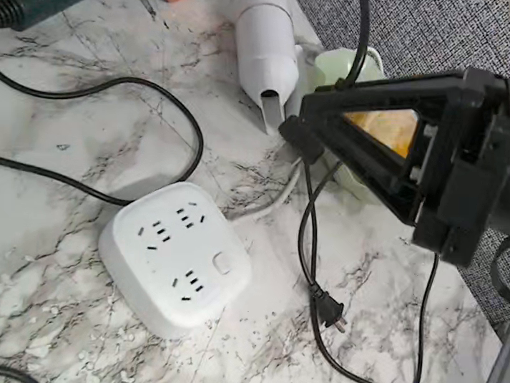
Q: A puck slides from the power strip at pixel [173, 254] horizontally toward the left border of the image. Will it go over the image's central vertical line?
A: No.
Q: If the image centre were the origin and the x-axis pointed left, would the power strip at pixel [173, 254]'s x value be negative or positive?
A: Positive.
